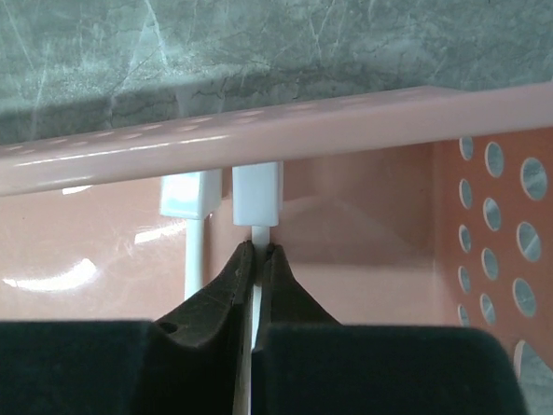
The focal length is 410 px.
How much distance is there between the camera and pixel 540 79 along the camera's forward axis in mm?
126

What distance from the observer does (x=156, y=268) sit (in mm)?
156

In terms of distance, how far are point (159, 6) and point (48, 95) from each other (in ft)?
0.163

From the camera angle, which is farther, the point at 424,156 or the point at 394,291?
the point at 394,291

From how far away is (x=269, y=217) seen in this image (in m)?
0.122

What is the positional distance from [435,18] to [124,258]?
0.136 m

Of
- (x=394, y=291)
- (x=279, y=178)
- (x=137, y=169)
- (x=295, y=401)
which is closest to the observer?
(x=295, y=401)

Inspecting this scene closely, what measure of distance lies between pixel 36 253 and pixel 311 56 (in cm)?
12.6

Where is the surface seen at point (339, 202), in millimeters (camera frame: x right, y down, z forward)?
(22, -2, 142)

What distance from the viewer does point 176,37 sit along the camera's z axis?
0.127 m

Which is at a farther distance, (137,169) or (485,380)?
(137,169)

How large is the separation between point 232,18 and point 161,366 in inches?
4.47

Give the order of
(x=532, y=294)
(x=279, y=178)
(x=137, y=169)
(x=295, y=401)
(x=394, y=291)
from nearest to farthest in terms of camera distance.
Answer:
(x=295, y=401) → (x=137, y=169) → (x=532, y=294) → (x=279, y=178) → (x=394, y=291)

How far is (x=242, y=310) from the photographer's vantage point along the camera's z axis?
88mm

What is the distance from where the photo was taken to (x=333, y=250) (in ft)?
0.488

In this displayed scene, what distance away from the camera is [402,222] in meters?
0.143

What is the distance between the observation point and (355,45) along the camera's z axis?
125mm

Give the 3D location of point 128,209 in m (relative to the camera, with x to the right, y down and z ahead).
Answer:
(-0.054, 0.001, 0.147)

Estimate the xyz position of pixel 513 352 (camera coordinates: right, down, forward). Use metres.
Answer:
(0.062, 0.038, 0.106)

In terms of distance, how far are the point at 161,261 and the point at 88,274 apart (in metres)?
0.031

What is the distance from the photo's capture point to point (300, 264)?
15.2cm

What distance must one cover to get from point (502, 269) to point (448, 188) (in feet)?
0.117

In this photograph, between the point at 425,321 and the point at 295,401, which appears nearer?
the point at 295,401
